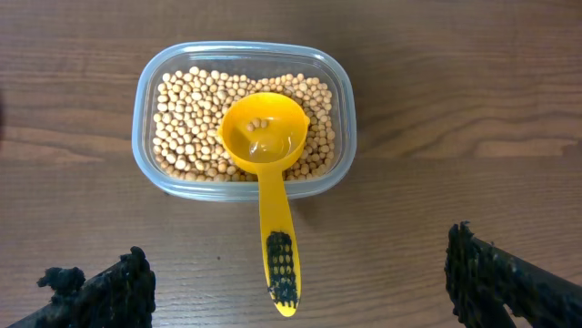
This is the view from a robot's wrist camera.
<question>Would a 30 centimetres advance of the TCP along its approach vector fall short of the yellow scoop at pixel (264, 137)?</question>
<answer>no</answer>
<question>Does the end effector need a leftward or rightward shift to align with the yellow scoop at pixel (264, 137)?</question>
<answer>left</answer>
